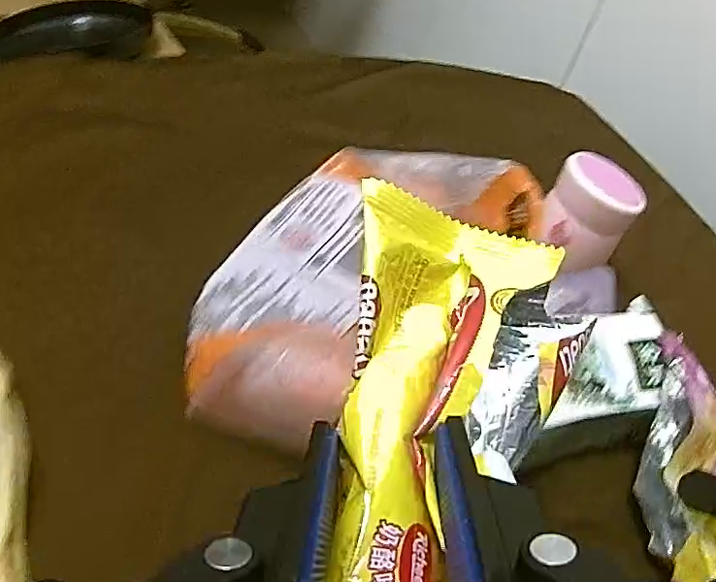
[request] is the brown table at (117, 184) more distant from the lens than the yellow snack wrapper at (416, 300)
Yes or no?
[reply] yes
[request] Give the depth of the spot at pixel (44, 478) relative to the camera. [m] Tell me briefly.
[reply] From the lens, the spot at pixel (44, 478) is about 0.172 metres away.
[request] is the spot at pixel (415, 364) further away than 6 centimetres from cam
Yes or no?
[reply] yes
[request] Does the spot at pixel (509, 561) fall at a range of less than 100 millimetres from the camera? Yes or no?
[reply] yes
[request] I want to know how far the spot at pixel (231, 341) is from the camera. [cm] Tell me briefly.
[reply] The distance between the lens and the spot at pixel (231, 341) is 18.8 centimetres.
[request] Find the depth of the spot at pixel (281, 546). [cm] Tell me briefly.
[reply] The depth of the spot at pixel (281, 546) is 8.0 centimetres.
